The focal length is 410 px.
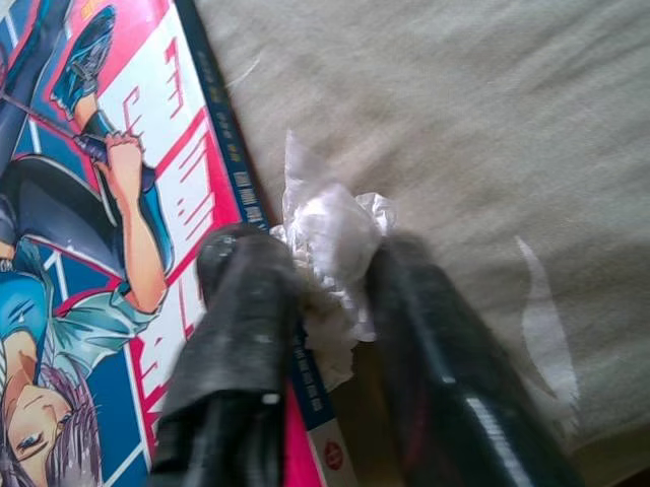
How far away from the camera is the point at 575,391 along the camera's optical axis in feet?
0.30

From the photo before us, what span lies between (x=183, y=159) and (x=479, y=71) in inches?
3.40

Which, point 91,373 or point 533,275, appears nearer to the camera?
point 533,275

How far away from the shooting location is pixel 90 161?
0.445 ft

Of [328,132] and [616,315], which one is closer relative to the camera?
[616,315]

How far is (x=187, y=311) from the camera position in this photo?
0.377 ft

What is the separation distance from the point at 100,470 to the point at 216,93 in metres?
0.12

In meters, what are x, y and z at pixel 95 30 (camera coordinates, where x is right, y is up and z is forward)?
(-0.081, 0.074, 0.144)

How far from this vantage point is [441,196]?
0.10 m

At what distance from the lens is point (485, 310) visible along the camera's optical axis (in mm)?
96

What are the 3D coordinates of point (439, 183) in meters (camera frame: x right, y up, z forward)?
(0.029, 0.014, 0.102)

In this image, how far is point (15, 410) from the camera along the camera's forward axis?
0.13 meters

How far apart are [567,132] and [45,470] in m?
0.18

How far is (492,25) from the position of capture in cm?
10.4

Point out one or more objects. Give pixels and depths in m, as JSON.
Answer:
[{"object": "crumpled white wrapper", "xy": [329, 228], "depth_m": 0.101}]

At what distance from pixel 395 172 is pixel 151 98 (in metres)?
0.08

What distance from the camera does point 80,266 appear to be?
0.13m
